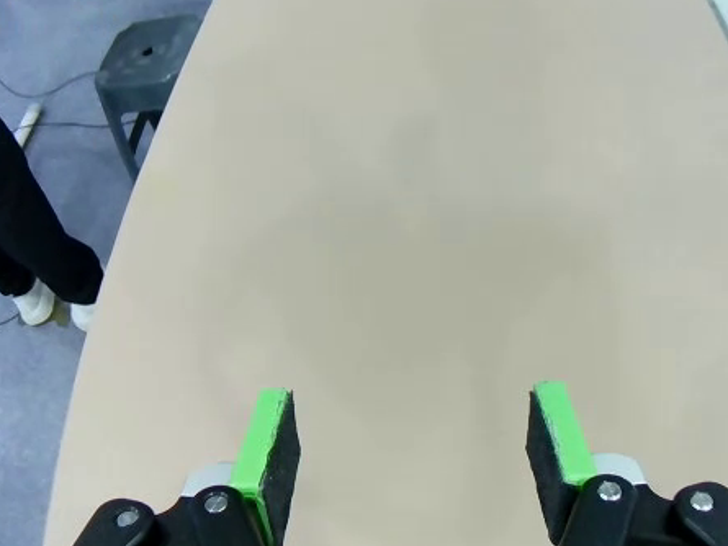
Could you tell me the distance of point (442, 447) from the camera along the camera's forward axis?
0.37 m

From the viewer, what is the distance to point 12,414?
1.37 metres

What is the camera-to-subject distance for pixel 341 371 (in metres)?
0.41

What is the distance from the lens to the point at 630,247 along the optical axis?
0.43 m

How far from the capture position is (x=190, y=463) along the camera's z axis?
38.6 centimetres

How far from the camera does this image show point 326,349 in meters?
0.42

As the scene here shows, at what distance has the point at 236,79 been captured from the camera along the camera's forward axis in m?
0.57

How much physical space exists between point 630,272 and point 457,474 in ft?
0.66

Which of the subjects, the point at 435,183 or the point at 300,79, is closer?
the point at 435,183

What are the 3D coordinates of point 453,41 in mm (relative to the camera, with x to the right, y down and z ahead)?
(89, -234, 565)

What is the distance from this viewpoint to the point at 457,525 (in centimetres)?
34.8

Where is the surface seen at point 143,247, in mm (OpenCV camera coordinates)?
(-187, -20, 481)

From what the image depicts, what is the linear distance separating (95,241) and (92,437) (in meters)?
1.36

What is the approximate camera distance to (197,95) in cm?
56.6

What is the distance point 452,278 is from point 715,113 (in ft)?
1.05

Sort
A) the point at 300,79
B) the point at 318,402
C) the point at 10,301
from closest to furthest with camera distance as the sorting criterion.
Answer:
the point at 318,402 → the point at 300,79 → the point at 10,301

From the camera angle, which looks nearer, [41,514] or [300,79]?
[300,79]

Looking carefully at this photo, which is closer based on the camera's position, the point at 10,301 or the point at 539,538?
the point at 539,538

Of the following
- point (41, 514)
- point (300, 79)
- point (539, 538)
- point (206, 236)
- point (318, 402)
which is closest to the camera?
point (539, 538)

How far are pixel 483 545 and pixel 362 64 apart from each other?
1.450ft

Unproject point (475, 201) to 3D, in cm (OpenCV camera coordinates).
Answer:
(8.8, -5.7, 46.5)

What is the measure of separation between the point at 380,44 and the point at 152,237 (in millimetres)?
293

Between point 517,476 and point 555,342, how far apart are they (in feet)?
0.33
